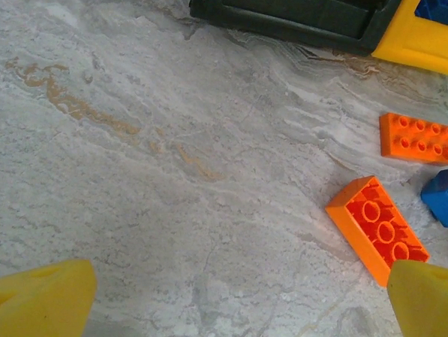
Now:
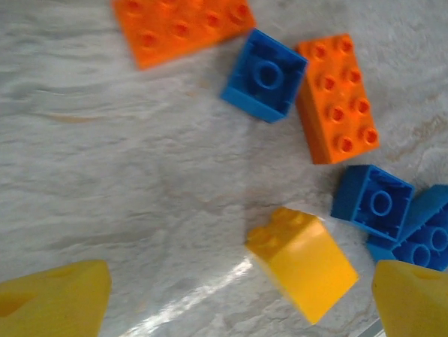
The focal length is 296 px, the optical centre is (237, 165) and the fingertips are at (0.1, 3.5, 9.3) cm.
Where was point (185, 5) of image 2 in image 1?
[426, 134]
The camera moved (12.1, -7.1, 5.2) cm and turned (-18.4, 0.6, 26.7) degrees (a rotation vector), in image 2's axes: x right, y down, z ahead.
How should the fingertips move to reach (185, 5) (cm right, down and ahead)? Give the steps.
Match in image 1: (426, 134)
Lens distortion: small
With the camera's turn undone = (426, 134) rotated by (18.4, -0.6, -26.7) degrees = (386, -62)
Disparity in x = 386 - 185 = 201 px
Pixels from centre = 386 - 237 = 149 px
Depth = (focal length * move right - pixels from centre * move ahead) / disparity = (296 * 12.1 - 149 * 5.2) / 201 = (3581.6 - 774.8) / 201 = 2806.8 / 201 = 14.0 cm
Right of the camera = (x - centre x) * depth / focal length = (185 - 237) * 14.0 / 296 = -2.5 cm
Down from the camera = (y - centre y) * depth / focal length = (5 - 165) * 14.0 / 296 = -7.6 cm
From the fingertips = (right, down, depth) - fingertips = (-2.5, -7.6, 14.0) - (0.1, 3.5, 9.3) = (-2.6, -11.1, 4.7) cm
Would the fingertips close on that exact spot? no
